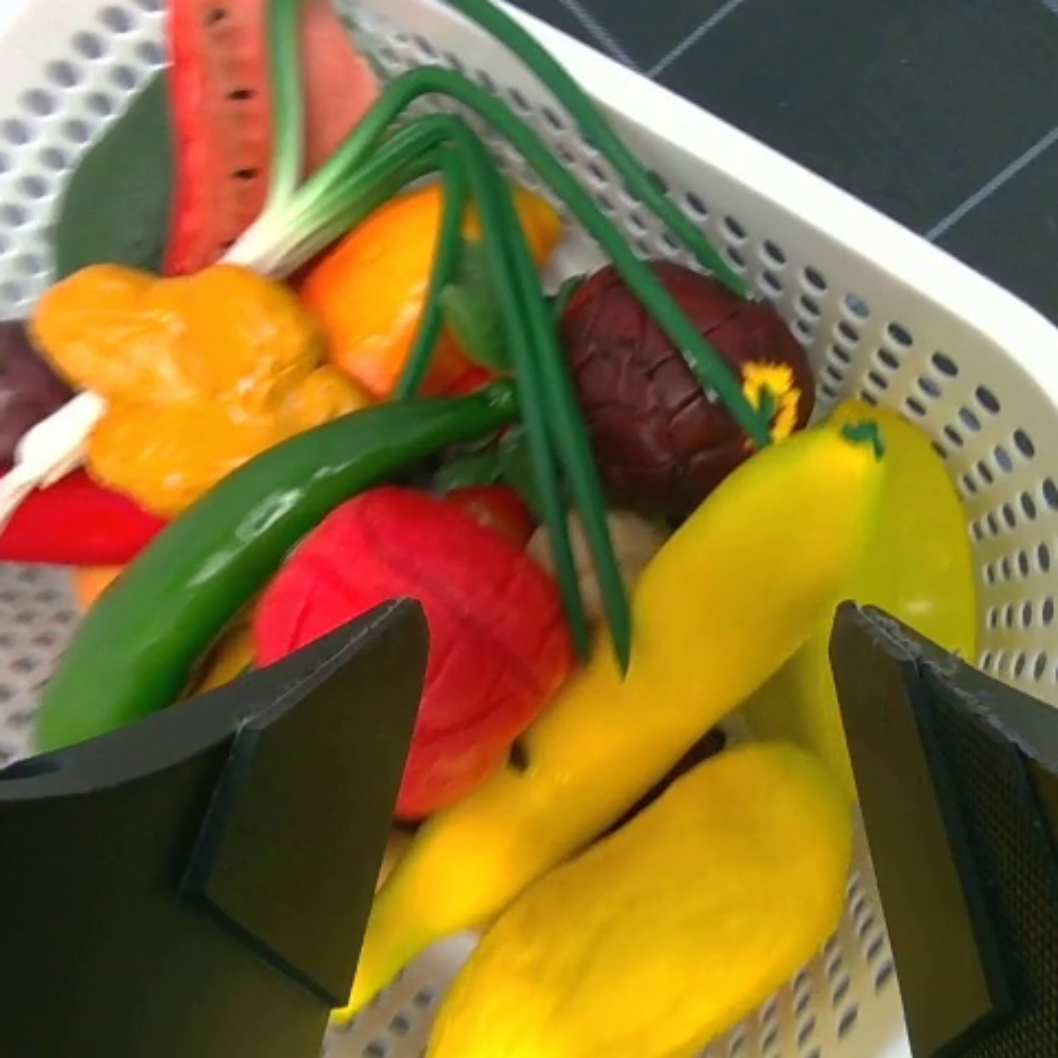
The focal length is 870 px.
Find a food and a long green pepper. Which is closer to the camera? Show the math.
Food: pixel (640, 948), depth ~ 16.6 cm
Long green pepper: pixel (221, 578), depth ~ 19.8 cm
Depths: 16.6 < 19.8
Closer to the camera: food
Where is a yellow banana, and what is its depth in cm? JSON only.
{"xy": [695, 618], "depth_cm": 16.3}
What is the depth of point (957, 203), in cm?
25.7
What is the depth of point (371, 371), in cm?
22.6
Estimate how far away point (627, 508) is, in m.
0.207
